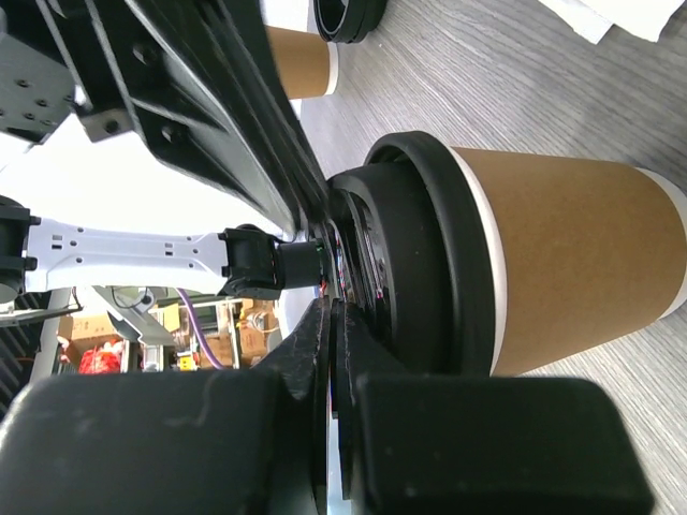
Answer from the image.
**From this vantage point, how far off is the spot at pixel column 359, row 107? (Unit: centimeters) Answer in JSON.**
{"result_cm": 41.9}

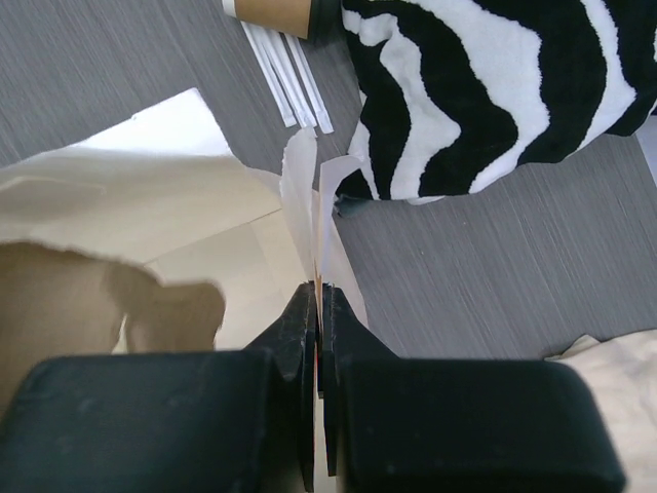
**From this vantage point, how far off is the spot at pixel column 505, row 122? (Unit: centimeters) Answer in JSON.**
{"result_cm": 35.4}

